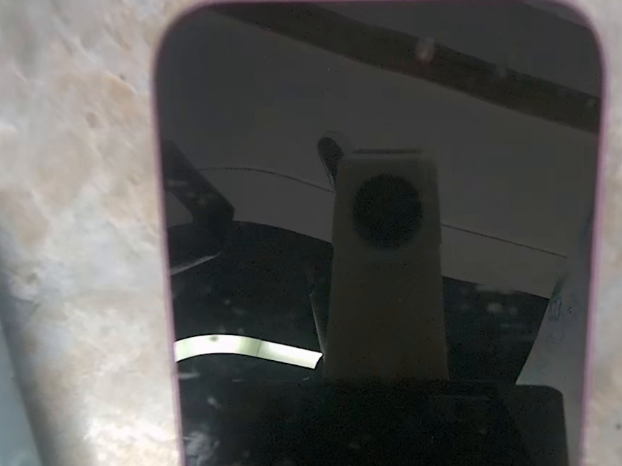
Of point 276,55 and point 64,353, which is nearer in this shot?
point 276,55

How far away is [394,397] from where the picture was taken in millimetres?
80

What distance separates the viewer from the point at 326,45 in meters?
0.080

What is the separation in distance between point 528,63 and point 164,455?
0.325 ft

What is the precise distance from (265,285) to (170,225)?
0.018 m

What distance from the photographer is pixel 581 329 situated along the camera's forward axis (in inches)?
3.00

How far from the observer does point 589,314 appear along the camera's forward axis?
7.6cm

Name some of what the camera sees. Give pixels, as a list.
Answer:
- phone [375,228]

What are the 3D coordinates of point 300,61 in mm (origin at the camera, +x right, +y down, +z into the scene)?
(-1, -24, 81)

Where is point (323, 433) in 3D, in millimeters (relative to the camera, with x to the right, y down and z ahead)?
(2, 33, 82)

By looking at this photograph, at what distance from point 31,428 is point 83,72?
0.071 m

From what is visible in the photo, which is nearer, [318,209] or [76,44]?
[318,209]

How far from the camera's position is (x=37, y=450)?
4.35 inches

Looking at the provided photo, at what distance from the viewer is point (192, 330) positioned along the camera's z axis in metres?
0.085

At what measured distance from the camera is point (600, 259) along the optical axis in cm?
8.2

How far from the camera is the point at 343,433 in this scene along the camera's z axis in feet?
0.266

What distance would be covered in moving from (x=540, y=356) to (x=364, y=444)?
0.111ft
